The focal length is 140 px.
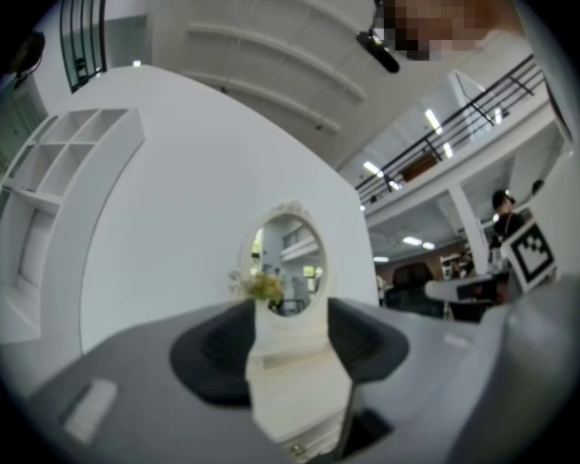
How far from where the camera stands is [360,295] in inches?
36.49

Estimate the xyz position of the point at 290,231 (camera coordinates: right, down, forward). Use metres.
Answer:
(0.006, -0.006, 0.862)

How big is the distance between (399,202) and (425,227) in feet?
6.661

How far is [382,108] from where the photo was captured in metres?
2.994

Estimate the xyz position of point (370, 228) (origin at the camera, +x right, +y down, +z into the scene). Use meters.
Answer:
(2.020, -0.090, 3.352)

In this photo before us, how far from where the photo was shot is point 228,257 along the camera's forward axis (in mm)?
646

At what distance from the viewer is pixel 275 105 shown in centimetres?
355.1

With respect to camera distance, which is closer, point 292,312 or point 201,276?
point 201,276

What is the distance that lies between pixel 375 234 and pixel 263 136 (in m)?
4.054

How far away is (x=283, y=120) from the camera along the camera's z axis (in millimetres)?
4012

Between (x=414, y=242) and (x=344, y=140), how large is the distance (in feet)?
14.822

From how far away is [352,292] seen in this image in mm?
883

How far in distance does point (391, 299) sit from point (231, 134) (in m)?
1.873

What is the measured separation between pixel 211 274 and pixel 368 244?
120.8 centimetres

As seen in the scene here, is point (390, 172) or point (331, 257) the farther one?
point (390, 172)

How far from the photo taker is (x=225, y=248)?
2.143 ft

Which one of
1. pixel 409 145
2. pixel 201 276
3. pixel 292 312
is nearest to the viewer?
pixel 201 276

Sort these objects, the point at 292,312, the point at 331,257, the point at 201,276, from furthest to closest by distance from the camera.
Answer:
the point at 331,257, the point at 292,312, the point at 201,276

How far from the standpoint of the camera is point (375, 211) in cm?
311.2

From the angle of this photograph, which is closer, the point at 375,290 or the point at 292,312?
the point at 292,312

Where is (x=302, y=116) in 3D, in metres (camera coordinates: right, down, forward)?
(0.397, -3.765, 3.913)

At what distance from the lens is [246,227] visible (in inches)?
28.83

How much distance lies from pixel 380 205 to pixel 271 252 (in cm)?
315.7
